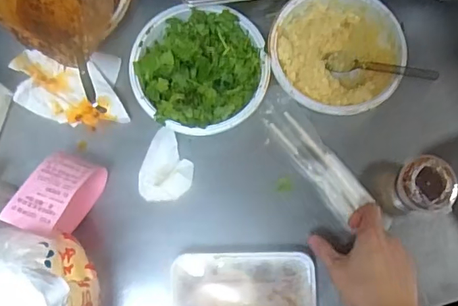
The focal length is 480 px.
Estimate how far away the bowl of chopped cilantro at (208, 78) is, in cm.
61.8
